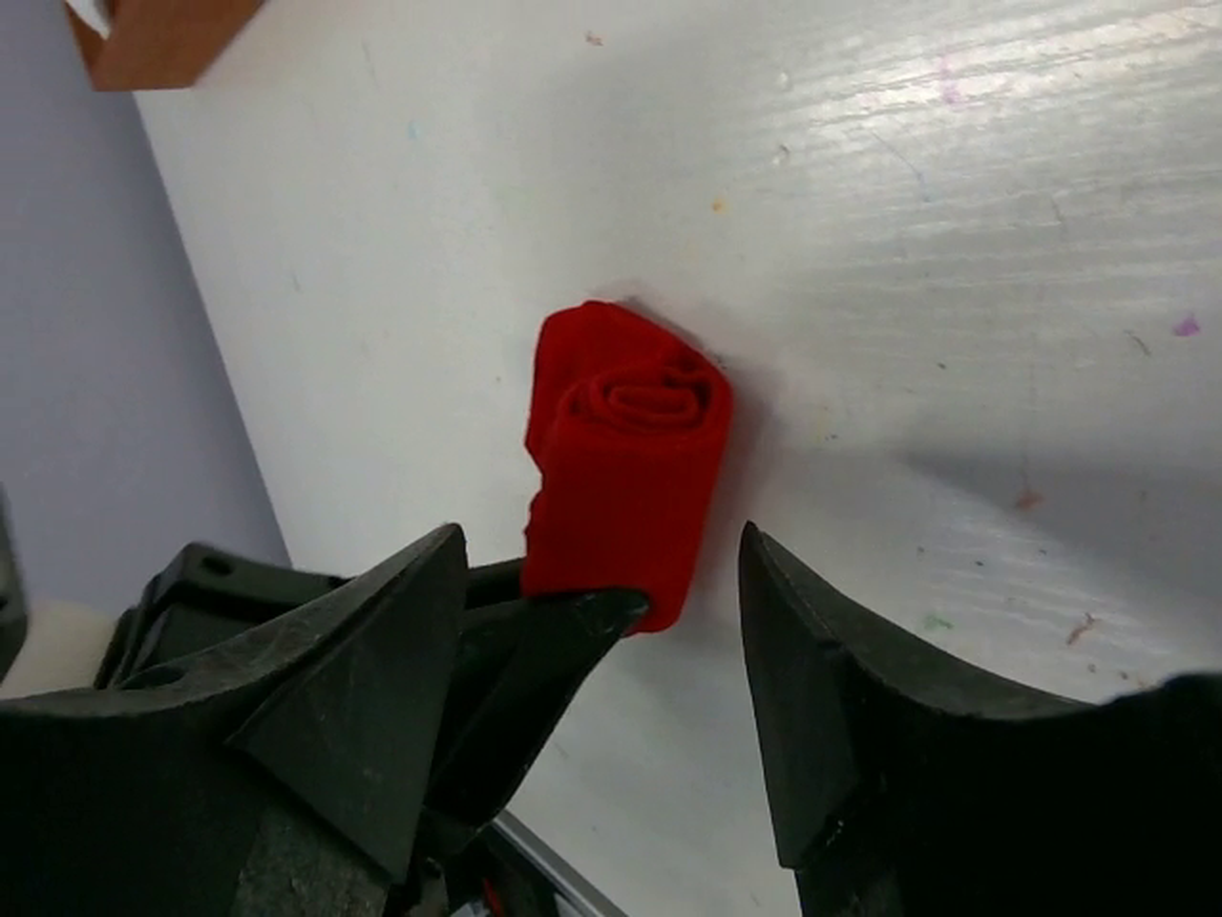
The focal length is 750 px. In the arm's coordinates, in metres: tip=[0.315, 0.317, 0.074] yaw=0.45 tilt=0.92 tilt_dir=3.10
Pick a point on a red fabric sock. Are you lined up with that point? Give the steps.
Red fabric sock: pixel (631, 409)
Spot straight below the gripper: (794, 454)
Error right in the image ≈ -0.028 m
Error up in the image ≈ 0.010 m
Image right, in the arm's axes = (cos(yaw), sin(yaw)) = (cos(0.45), sin(0.45)) = (0.900, 0.435)
Image up, in the arm's axes = (-sin(yaw), cos(yaw)) = (-0.435, 0.900)
Move = error right × image right + error up × image up = -0.028 × (0.900, 0.435) + 0.010 × (-0.435, 0.900) = (-0.030, -0.003) m
New position = tip + move = (0.315, 0.317) + (-0.030, -0.003) = (0.285, 0.314) m
Distance to move = √((-0.030)² + (-0.003)²) = 0.030 m
Lined up (within 0.02 m)? 0.030 ≥ 0.02, so no
